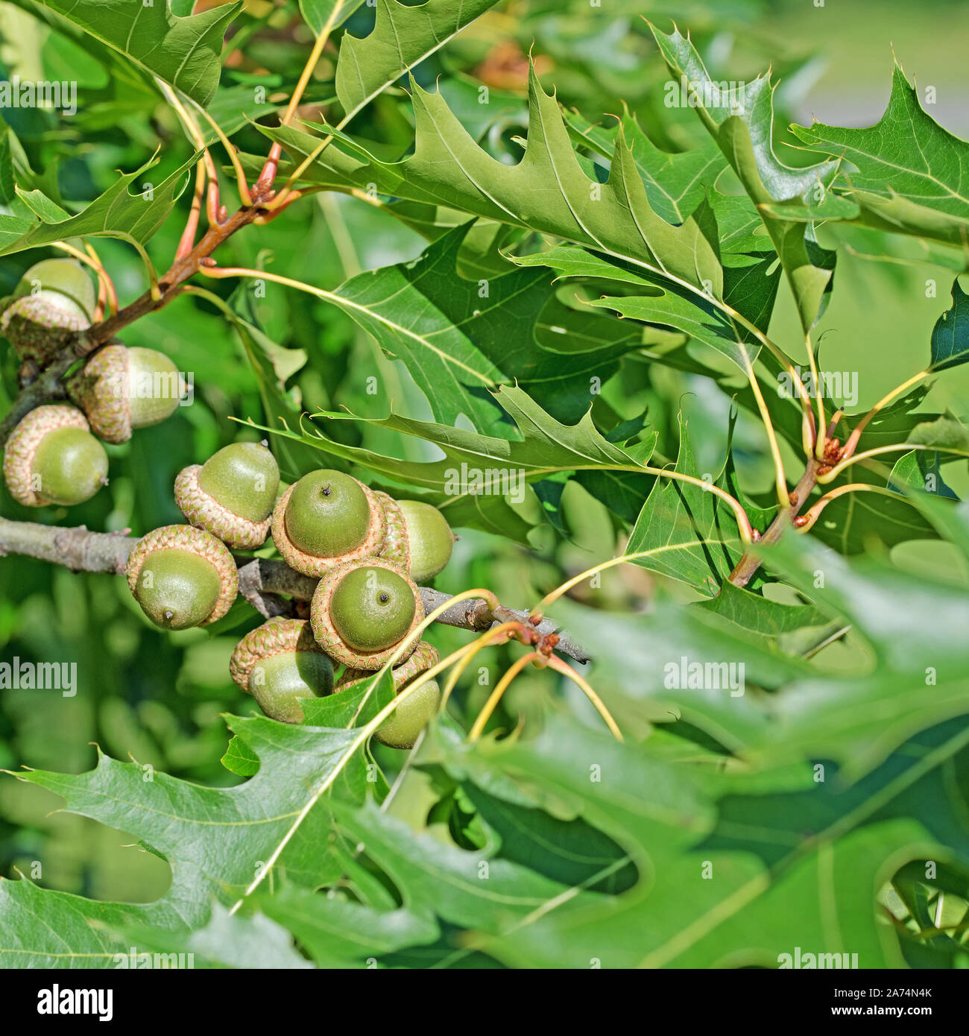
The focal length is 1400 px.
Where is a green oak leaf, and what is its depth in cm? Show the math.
Location: (764, 170)
Edge pixels: (677, 31), (826, 302)
Apparent size = √((826 - 677)² + (302 - 31)²) = 309 px
Actual size ≈ 5.5 cm
Depth = focal length × actual size / apparent size = 1400 × 5.5 / 309 = 24.9 cm
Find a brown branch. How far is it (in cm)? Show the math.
Location: (777, 525)
Edge pixels: (735, 586), (822, 461)
Apparent size = √((822 - 735)² + (586 - 461)²) = 152 px
Actual size ≈ 2.8 cm
Depth = focal length × actual size / apparent size = 1400 × 2.8 / 152 = 25.8 cm
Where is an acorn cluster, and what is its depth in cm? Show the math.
Location: (311, 545)
Edge pixels: (177, 501), (435, 651)
Apparent size = √((435 - 177)² + (651 - 501)²) = 298 px
Actual size ≈ 5.6 cm
Depth = focal length × actual size / apparent size = 1400 × 5.6 / 298 = 26.3 cm
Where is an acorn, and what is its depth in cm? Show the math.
Location: (127, 390)
Edge pixels: (74, 400), (183, 379)
Apparent size = √((183 - 74)² + (400 - 379)²) = 111 px
Actual size ≈ 2.3 cm
Depth = focal length × actual size / apparent size = 1400 × 2.3 / 111 = 29.0 cm
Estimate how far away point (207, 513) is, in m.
0.270
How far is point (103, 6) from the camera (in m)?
0.250
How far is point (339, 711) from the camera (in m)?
0.250
